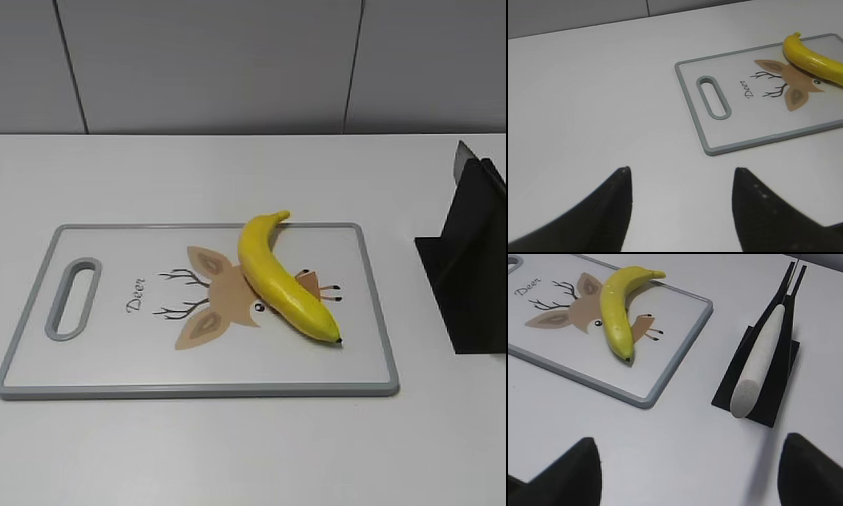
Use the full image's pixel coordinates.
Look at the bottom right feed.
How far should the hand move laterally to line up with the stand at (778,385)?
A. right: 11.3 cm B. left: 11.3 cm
A
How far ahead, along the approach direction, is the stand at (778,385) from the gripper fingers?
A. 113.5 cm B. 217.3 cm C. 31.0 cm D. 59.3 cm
C
